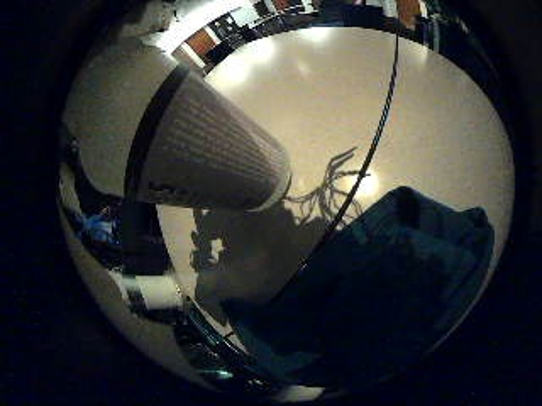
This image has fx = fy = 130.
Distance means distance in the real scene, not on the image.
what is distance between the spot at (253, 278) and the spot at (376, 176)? about 16.3 centimeters
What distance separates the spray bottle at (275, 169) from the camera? I can't tell, because I don't see any spray bottle.
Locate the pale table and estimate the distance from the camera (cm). (339, 93), 15.1 centimeters
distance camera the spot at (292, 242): about 10.9 centimeters
